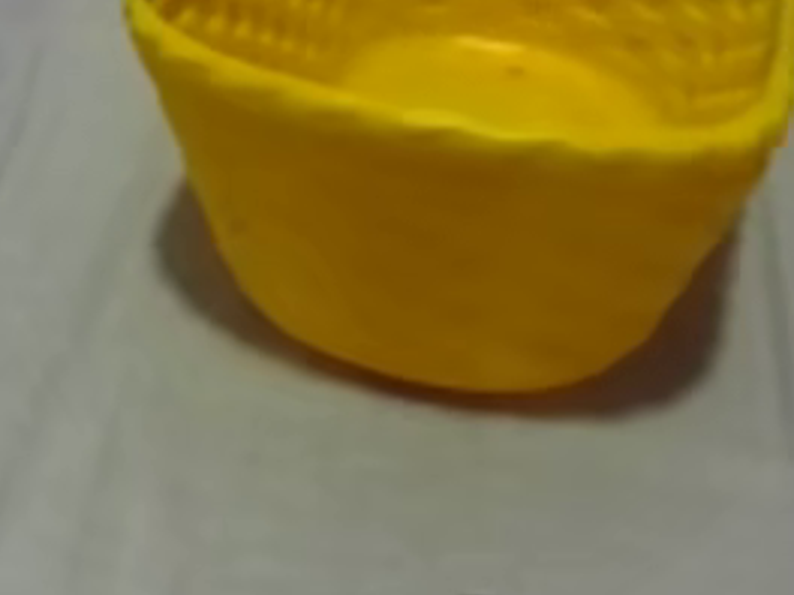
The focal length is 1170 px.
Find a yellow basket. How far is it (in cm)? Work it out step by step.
Location: (464, 265)
Endpoints: (172, 127), (786, 127)
Size in the image = 786 - 172 = 614 px
Real size: about 15.4 cm
Depth = focal length * real size / size in the image = 1170 * 15.4 / 614 = 29.3 cm
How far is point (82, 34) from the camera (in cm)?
44.4
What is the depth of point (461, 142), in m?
0.253
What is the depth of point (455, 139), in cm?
25.3
